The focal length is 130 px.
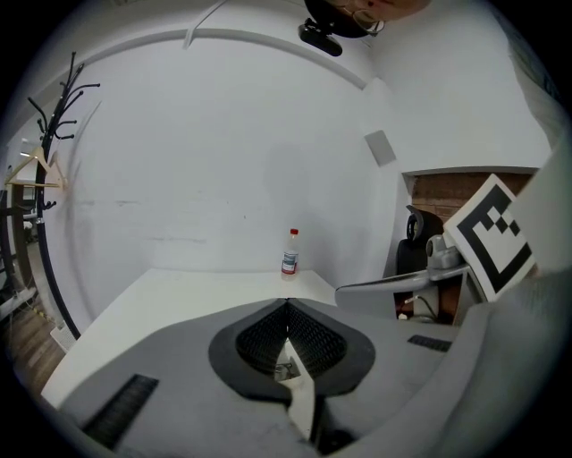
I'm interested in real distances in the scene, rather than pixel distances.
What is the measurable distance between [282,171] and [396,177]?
0.759 metres

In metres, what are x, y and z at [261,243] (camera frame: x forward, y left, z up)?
(0.626, 0.119, -0.075)

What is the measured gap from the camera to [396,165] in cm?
71.1

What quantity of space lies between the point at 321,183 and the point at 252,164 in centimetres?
36.7

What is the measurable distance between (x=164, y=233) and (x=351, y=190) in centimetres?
101.5

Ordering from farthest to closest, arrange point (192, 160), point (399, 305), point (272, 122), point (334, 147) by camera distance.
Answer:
point (334, 147) → point (272, 122) → point (192, 160) → point (399, 305)

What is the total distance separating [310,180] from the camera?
67.0 centimetres

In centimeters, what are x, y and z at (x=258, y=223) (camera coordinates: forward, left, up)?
(61.1, 12.8, 2.2)

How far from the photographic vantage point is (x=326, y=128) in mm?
665

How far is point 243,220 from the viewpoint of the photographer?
58.7 centimetres

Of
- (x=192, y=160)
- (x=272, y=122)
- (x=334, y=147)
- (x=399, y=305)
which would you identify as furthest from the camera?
(x=334, y=147)

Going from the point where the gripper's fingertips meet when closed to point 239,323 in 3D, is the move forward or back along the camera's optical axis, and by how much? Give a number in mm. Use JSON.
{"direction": "back", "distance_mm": 49}

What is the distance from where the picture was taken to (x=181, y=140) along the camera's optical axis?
0.446 metres

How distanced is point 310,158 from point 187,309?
2.679 feet

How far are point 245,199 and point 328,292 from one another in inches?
21.29

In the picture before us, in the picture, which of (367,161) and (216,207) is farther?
(367,161)

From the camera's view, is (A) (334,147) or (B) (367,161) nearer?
(A) (334,147)

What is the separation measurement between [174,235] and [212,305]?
0.356 m

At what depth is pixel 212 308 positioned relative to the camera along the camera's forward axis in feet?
1.155

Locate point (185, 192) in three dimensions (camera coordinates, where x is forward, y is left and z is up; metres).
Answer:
(0.490, 0.433, 0.151)

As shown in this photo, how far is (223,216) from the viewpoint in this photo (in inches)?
21.96

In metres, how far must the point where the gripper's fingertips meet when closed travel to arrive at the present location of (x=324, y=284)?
0.542

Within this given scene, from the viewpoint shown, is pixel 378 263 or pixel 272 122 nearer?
pixel 272 122

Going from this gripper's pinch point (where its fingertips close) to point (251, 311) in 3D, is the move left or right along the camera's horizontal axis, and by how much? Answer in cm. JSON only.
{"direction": "left", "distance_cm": 3.0}

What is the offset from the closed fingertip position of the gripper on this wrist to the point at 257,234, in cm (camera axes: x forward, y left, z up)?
(50.7, 14.1, 2.2)

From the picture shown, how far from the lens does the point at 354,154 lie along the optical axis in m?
0.749

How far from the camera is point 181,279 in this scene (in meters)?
0.451
